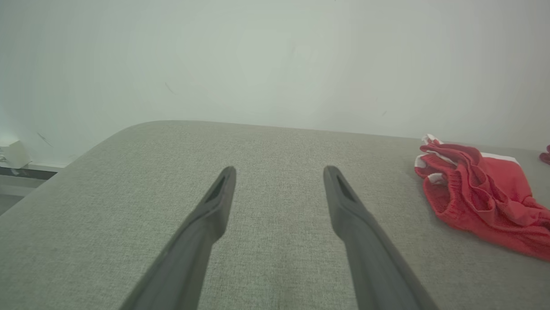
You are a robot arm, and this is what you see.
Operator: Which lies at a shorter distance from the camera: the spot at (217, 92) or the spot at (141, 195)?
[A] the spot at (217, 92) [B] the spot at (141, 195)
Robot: B
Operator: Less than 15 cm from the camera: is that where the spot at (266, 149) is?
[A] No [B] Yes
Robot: A
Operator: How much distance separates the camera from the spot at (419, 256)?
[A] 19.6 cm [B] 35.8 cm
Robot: A
